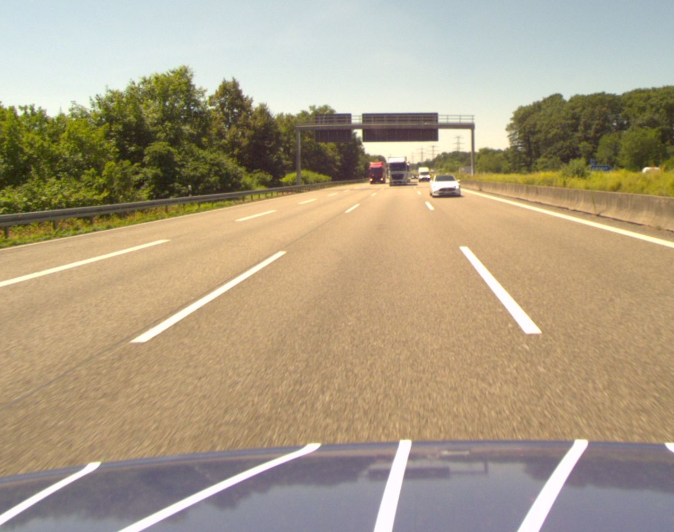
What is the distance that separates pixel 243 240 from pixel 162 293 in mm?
6179

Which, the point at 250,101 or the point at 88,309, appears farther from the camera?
the point at 250,101

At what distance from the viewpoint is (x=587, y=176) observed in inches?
841

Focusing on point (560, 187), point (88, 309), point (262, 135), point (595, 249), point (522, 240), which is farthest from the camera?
point (262, 135)

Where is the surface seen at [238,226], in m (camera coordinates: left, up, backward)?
(3.32, 1.46, -18.83)

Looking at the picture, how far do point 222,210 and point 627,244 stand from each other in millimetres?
22362

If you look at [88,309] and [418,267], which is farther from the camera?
[418,267]

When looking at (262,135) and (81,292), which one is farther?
(262,135)

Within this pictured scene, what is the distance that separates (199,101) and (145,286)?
38209 millimetres

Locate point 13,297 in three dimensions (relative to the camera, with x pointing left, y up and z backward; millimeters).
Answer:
(4802, -386, -8825)

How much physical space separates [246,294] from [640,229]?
1034 cm

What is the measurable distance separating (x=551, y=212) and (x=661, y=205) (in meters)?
6.80

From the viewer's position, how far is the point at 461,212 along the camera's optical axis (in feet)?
66.3

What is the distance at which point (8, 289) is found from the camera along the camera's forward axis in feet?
31.0

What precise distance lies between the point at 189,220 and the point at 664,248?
1831 centimetres

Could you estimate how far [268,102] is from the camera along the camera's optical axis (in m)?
57.0

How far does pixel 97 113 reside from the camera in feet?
114

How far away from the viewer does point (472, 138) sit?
58.9 metres

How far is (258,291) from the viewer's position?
8158mm

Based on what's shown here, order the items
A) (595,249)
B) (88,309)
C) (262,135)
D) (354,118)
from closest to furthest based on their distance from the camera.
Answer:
1. (88,309)
2. (595,249)
3. (262,135)
4. (354,118)

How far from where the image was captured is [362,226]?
54.3 feet

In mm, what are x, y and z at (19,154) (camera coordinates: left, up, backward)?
(12976, 4817, -23138)

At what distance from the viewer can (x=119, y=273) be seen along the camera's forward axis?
10.5 m
